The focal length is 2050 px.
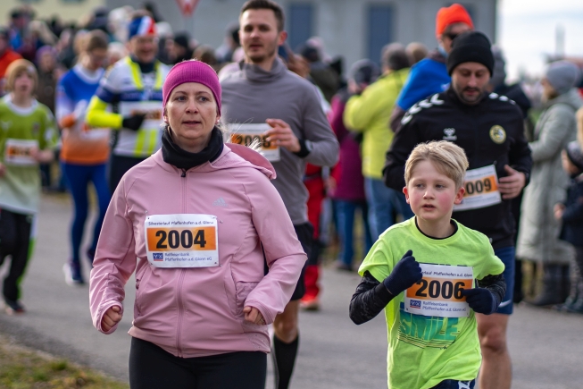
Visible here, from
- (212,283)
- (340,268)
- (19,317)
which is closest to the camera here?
(212,283)

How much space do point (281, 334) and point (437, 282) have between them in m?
2.63

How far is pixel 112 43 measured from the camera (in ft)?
93.5

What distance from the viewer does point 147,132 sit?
17463 millimetres

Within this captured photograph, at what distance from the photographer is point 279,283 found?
760 centimetres

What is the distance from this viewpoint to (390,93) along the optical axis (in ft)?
70.7

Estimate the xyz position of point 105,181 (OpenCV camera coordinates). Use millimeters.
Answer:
(-1860, -134, 20573)

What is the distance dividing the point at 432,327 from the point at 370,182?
1337 cm

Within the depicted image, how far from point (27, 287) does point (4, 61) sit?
1054cm

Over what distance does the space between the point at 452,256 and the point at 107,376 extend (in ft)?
19.1

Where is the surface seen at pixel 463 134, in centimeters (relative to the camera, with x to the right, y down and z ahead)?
(89, -31, 1055)

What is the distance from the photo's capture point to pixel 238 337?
759 centimetres

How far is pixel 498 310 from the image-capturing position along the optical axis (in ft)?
35.0

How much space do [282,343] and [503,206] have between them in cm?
141

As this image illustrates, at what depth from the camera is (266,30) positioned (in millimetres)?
10833

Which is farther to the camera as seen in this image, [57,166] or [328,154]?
[57,166]

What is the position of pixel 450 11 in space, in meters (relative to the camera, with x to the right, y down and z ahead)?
(0.97, -1.12, 12.54)

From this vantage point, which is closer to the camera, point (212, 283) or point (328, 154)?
point (212, 283)

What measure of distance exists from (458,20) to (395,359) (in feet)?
13.7

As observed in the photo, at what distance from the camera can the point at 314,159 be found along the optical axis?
11.0 meters

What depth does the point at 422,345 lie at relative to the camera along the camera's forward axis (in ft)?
28.0

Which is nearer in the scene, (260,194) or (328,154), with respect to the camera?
(260,194)

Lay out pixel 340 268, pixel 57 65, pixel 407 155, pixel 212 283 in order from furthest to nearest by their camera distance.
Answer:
pixel 57 65, pixel 340 268, pixel 407 155, pixel 212 283
